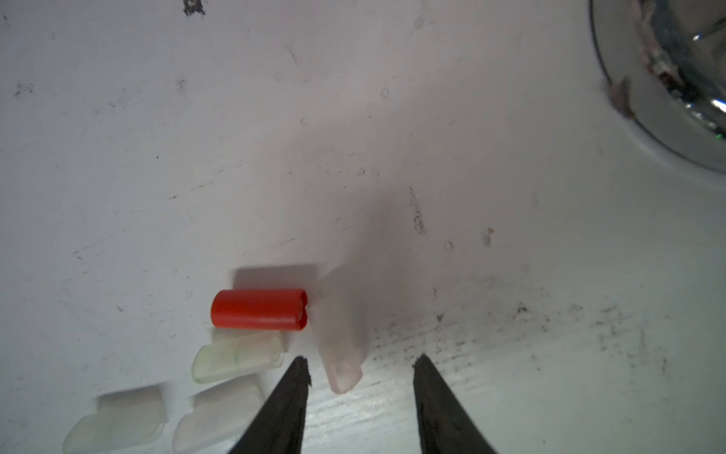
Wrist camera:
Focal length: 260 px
What's the distance to the red cap at <243, 309> from the camera position?
10.8 cm

Not the length, the width: how wide is the translucent whitish pen cap at <245, 355>?
1.7 cm

how far away is the translucent whitish pen cap at <245, 355> from the camera in this shot
12.1 cm

how long is the thing, the red cap at <243, 309>
4.0 cm

